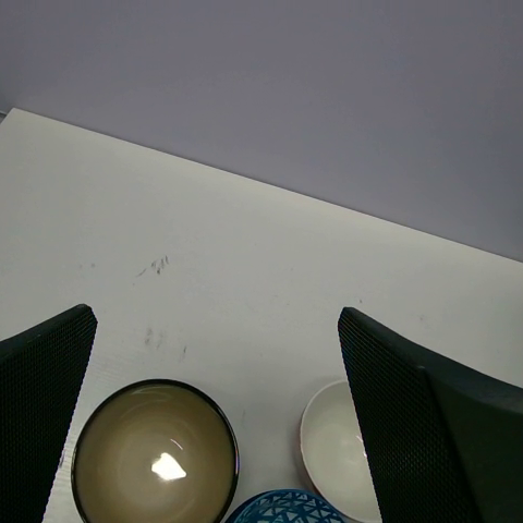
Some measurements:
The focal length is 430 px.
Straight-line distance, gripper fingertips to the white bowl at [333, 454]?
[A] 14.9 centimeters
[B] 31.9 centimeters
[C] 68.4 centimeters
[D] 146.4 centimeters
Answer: [B] 31.9 centimeters
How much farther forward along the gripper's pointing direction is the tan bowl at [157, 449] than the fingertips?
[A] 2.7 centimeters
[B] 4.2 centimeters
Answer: [A] 2.7 centimeters
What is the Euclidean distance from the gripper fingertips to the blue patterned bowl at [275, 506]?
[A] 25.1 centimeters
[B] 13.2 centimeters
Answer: [A] 25.1 centimeters
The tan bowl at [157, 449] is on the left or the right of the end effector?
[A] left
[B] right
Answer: [A] left
